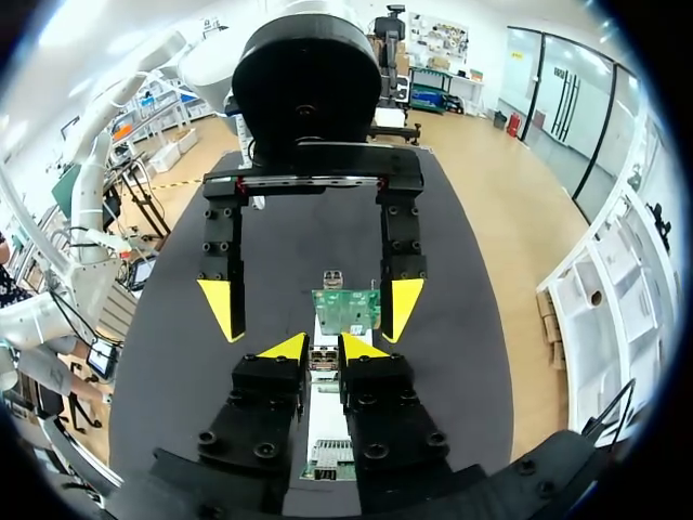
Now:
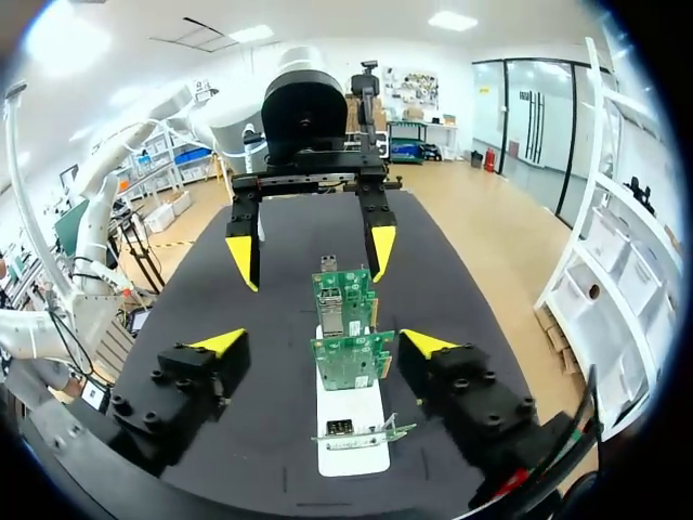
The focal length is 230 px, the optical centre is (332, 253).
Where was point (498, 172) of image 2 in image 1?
[520, 139]
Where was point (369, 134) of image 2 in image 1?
[390, 78]
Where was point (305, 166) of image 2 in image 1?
[307, 168]
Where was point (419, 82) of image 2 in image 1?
[448, 33]
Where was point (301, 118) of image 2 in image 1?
[299, 102]
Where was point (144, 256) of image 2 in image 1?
[147, 202]
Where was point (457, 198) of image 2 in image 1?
[475, 156]
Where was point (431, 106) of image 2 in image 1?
[458, 59]
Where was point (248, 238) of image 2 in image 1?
[226, 284]
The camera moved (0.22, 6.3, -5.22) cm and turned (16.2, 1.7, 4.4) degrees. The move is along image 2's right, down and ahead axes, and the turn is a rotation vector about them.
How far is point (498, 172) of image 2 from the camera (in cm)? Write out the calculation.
Same point in image 1: (520, 139)
Lens distortion: too large to triangulate
Estimated depth ≈ 318.6 cm
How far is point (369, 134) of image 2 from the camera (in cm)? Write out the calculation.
Same point in image 1: (390, 78)
Lens distortion: too large to triangulate
Estimated depth ≈ 216.0 cm
